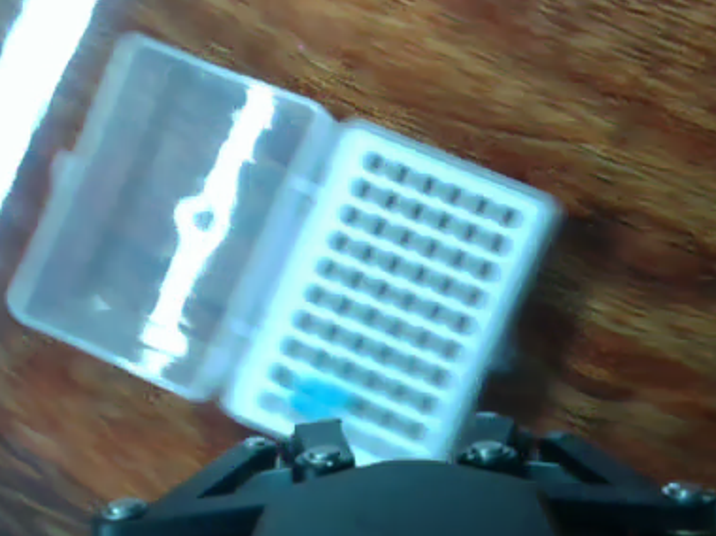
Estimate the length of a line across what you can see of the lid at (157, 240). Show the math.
Physical size ≈ 13.6 cm
Endpoints: (105, 358), (233, 75)
Size in the image = √((233 - 105)² + (358 - 75)²) = 311 px
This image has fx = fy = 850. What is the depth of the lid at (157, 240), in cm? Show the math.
Depth = focal length · physical size / size in the image = 850 · 13.6 / 311 = 37.2 cm
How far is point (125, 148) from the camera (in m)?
0.373
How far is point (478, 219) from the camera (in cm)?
33.1
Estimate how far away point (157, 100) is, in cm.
37.3
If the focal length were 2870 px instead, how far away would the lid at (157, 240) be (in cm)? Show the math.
Depth = focal length · physical size / size in the image = 2870 · 13.6 / 311 = 125.5 cm
